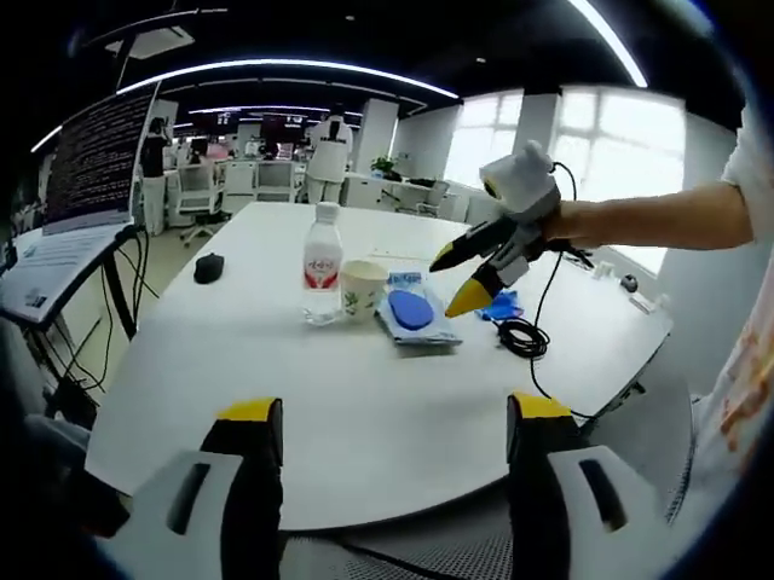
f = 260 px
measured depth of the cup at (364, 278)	35 centimetres
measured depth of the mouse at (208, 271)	39 centimetres
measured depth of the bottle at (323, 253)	32 centimetres
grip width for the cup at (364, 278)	6 centimetres
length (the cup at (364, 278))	9 centimetres
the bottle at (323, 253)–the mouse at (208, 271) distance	28 centimetres
